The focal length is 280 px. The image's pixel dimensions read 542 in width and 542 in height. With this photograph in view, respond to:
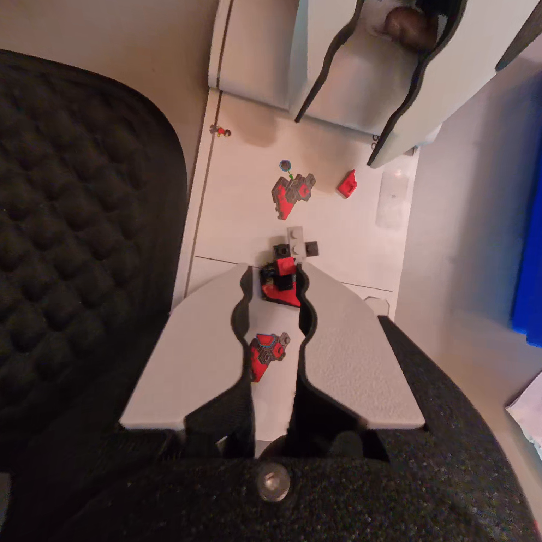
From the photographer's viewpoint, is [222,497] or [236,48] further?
[236,48]

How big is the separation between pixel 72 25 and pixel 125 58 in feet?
0.091

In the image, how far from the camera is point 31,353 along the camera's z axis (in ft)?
0.404

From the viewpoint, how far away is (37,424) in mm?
121

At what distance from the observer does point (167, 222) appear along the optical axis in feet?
0.460

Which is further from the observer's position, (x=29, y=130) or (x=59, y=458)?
(x=29, y=130)

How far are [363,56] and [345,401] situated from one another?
6.77 inches

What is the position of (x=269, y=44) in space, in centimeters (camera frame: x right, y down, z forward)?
(0.0, -11.5, 15.3)

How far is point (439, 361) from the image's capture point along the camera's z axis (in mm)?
170

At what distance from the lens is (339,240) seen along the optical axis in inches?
6.50

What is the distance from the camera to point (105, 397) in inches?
2.65

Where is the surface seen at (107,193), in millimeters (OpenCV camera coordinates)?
(-73, -34, 132)

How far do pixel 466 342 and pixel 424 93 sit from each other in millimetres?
143

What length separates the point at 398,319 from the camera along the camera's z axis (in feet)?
0.551

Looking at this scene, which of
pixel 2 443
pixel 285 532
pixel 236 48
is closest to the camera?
pixel 285 532

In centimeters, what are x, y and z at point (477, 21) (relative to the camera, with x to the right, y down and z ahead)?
(7.6, -9.0, 10.7)

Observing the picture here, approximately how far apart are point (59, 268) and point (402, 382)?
0.141 metres

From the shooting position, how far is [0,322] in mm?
122

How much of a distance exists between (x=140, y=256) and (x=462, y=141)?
202mm

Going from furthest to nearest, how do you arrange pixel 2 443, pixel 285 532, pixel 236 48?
pixel 236 48 > pixel 2 443 > pixel 285 532

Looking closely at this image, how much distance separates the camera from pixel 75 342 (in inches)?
4.96

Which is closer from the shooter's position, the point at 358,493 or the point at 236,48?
the point at 358,493

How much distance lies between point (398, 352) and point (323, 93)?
5.60 inches
